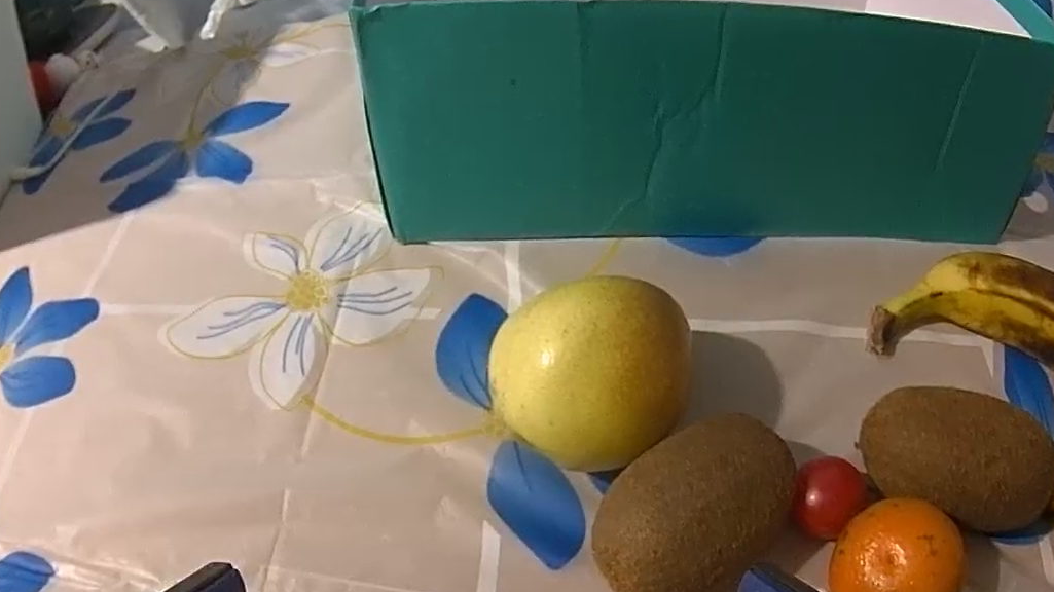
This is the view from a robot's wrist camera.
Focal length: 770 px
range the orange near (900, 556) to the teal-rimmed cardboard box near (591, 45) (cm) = 18.8
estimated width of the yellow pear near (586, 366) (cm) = 6.0
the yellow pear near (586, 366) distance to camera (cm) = 21.4
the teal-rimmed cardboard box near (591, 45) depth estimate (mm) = 241
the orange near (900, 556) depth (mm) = 186
